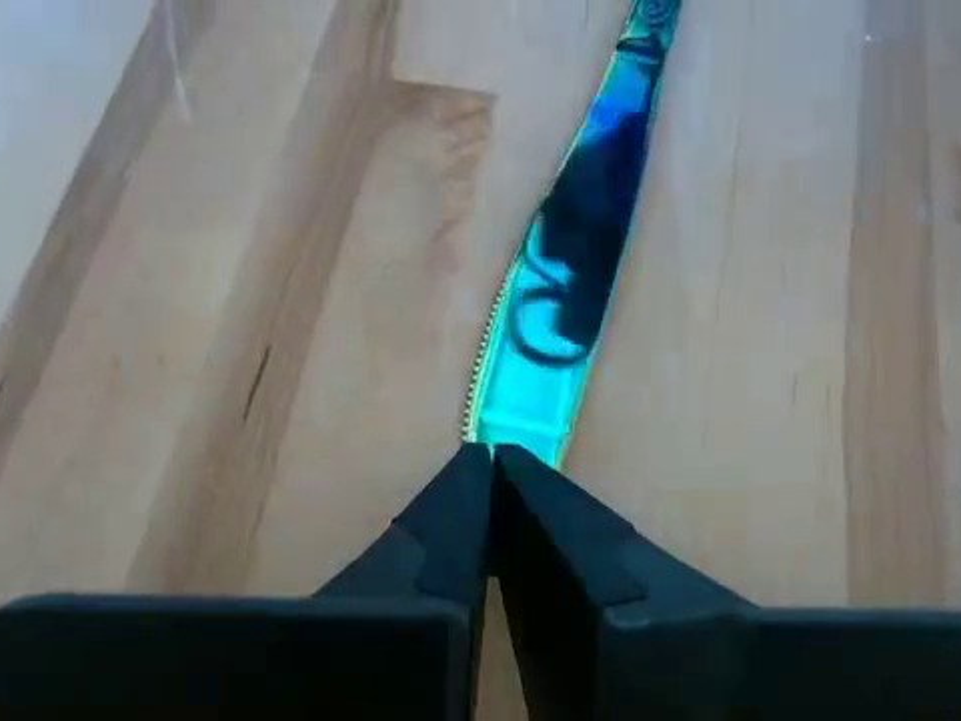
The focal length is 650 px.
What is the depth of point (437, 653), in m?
0.04
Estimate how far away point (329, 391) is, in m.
0.11
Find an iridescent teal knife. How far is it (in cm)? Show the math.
Position in the image: (549, 313)
Endpoints: (537, 210), (627, 236)
Apparent size = √((627 − 537)² + (236 − 210)²) = 94 px
True size ≈ 1.7 cm
Depth = focal length × true size / apparent size = 650 × 1.7 / 94 = 11.8 cm
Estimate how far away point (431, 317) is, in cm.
11.0
